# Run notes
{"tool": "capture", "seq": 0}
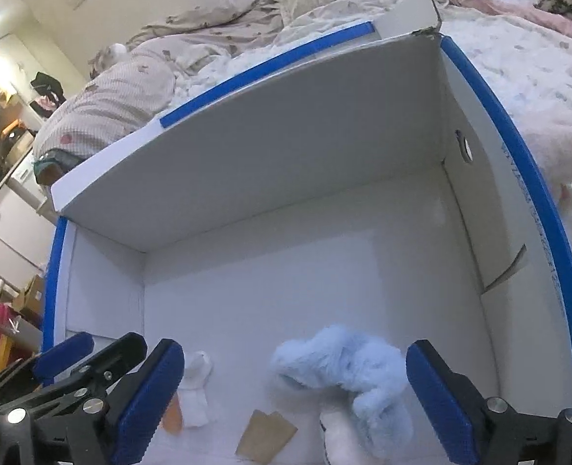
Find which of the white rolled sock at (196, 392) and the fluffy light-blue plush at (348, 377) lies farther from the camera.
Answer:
white rolled sock
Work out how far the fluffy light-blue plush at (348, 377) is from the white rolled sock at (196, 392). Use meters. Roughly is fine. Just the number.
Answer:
0.15
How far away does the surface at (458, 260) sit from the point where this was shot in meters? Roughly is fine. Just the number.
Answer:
0.19
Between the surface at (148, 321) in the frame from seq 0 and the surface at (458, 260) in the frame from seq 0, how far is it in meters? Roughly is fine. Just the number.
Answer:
0.30
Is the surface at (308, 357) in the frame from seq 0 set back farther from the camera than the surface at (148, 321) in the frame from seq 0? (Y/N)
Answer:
N
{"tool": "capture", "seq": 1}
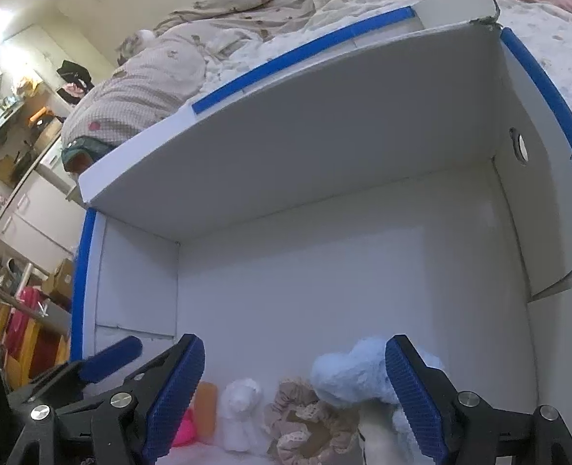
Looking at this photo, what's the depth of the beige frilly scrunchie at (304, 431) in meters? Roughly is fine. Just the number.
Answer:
0.17
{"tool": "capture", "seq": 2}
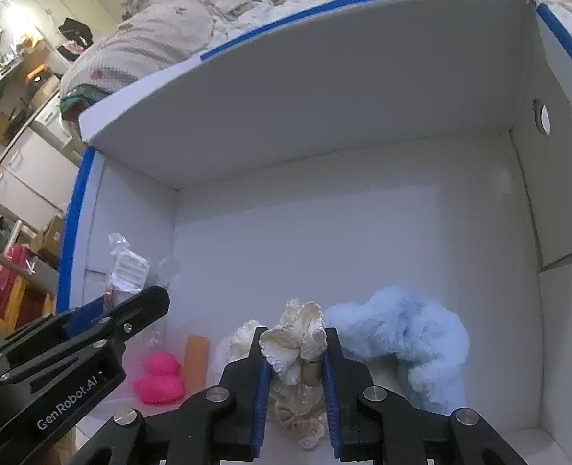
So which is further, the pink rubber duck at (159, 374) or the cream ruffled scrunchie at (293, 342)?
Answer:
pink rubber duck
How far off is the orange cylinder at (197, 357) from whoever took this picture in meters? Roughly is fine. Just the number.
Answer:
0.24
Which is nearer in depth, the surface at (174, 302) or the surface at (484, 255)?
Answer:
surface at (484, 255)
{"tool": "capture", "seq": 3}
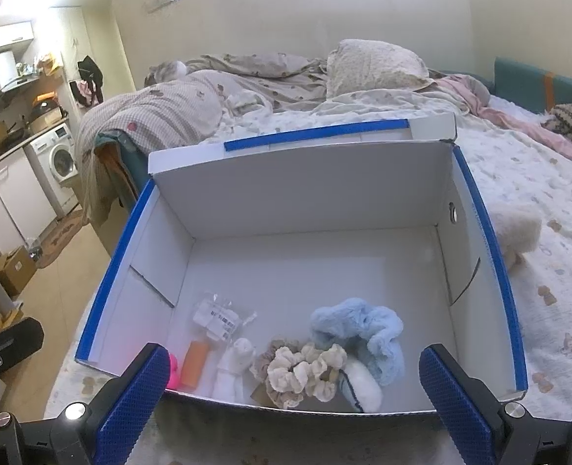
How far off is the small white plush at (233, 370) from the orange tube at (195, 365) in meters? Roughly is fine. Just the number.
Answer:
0.05
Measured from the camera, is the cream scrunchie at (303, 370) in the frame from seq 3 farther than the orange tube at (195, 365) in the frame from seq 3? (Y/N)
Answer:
N
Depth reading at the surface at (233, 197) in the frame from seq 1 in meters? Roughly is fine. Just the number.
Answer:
0.25
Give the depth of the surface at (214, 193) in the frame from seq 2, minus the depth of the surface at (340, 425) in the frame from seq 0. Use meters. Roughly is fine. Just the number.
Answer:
0.15
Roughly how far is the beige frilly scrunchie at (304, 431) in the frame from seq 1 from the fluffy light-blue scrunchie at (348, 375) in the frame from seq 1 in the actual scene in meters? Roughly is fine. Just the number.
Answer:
0.07
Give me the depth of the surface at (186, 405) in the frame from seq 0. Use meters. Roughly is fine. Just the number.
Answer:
0.22
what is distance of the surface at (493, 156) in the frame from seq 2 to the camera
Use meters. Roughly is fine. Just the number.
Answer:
0.18
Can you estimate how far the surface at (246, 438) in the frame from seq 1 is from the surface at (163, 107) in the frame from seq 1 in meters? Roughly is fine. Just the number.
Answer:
0.66
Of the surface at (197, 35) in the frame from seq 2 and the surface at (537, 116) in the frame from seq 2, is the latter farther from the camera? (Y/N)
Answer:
N
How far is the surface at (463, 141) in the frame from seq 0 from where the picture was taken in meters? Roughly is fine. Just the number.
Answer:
0.16
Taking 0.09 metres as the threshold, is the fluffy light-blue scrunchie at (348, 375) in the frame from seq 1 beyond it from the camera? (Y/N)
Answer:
Y
